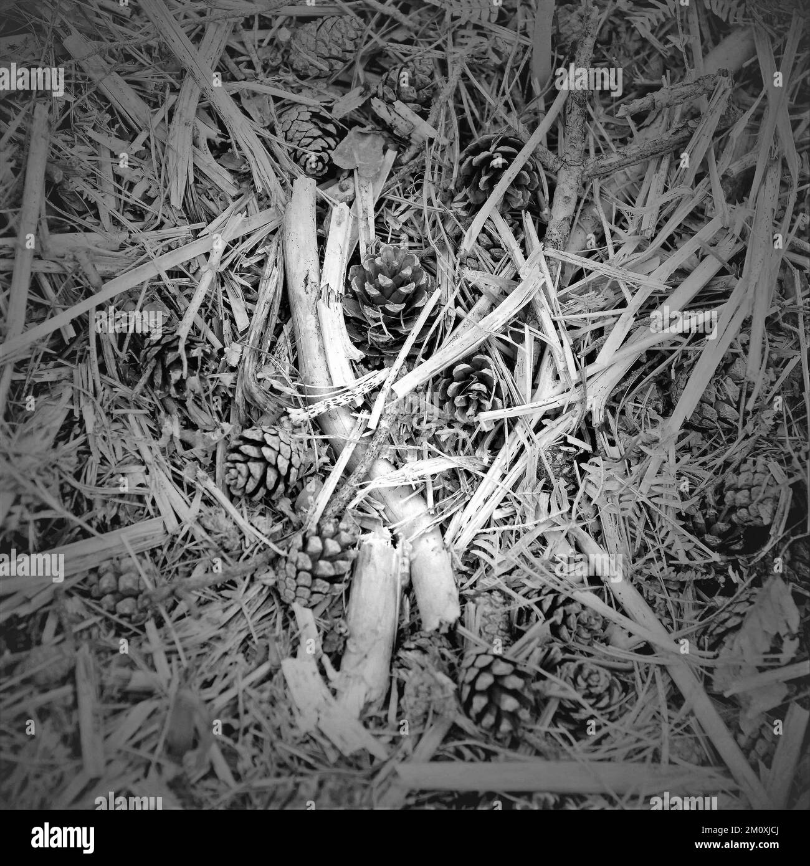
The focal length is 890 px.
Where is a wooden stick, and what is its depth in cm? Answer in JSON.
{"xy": [343, 423], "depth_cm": 39.4}
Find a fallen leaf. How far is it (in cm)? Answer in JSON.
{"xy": [361, 152], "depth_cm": 41.9}
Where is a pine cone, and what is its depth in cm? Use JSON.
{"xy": [385, 299], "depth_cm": 39.2}
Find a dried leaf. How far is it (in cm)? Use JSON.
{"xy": [761, 643], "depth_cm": 37.7}
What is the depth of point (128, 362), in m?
0.394
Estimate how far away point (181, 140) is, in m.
0.404
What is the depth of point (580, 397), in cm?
39.9
